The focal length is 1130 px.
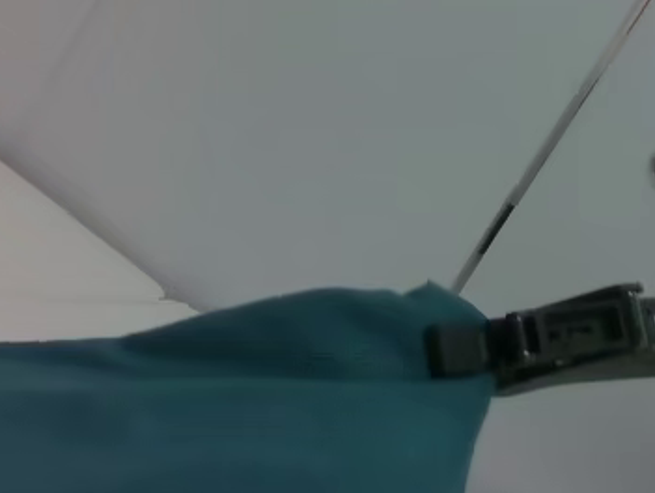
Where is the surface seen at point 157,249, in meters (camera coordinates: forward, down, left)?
(0.940, 0.002, 0.138)

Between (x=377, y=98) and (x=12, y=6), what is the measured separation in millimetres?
349

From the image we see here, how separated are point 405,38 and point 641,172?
20.8 cm

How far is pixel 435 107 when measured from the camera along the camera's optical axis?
86.2 centimetres

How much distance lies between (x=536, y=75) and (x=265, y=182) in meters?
0.231

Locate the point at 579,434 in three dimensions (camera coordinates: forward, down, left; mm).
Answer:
(815, 134, -180)

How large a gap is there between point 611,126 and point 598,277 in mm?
110

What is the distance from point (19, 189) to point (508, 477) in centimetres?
44.8

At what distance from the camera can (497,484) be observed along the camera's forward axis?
2.737 feet

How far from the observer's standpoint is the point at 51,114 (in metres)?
0.986

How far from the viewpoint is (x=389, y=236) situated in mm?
870

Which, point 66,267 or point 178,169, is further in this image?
point 178,169

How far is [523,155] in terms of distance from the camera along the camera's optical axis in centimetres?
83.7

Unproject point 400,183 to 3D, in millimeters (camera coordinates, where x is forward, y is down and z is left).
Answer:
(869, -48, -56)

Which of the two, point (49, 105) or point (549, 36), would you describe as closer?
point (549, 36)

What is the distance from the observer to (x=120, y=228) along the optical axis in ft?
3.127

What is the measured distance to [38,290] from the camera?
2.429ft

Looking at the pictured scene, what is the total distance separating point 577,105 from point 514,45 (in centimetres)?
6.7

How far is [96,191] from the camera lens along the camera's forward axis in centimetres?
96.6

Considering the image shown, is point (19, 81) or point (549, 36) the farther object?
point (19, 81)

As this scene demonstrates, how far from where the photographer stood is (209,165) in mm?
929
